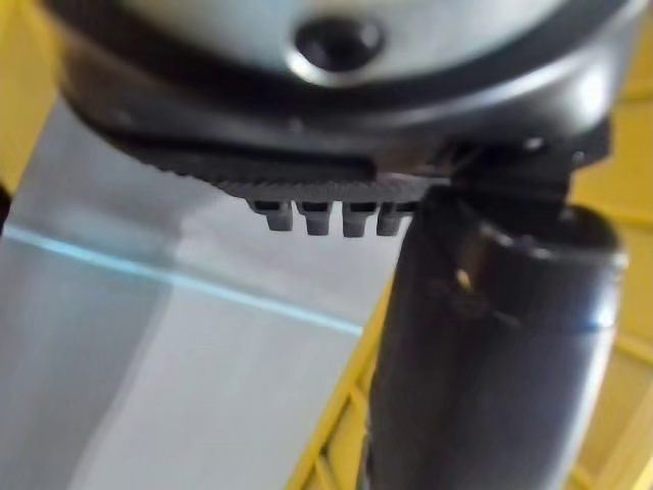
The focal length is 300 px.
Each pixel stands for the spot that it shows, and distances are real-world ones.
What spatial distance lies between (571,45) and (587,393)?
0.053 m

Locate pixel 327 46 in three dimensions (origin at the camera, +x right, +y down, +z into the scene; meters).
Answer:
(-0.002, -0.032, 0.046)

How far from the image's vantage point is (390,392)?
66mm

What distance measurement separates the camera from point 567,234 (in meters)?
0.047

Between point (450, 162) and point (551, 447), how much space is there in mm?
52

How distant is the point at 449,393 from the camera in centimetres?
5.4

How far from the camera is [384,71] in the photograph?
1.86 inches

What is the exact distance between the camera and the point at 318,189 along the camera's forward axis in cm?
7.2

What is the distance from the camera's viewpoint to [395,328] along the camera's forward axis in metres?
0.064

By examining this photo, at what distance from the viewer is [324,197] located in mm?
82

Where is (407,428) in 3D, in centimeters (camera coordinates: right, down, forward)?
(1.4, 3.4, 6.2)

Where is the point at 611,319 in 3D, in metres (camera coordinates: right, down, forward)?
(0.041, 0.009, 0.045)

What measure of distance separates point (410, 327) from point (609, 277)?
0.032 m

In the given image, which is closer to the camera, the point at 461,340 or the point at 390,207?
the point at 461,340

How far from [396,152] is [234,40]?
0.100 ft

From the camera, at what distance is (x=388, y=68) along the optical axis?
0.047 meters

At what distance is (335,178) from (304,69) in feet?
0.066

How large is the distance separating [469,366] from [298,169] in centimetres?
4.8

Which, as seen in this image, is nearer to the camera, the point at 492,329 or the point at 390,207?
the point at 492,329

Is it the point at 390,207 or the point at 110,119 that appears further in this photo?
the point at 390,207

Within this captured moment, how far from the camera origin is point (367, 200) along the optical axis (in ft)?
0.276
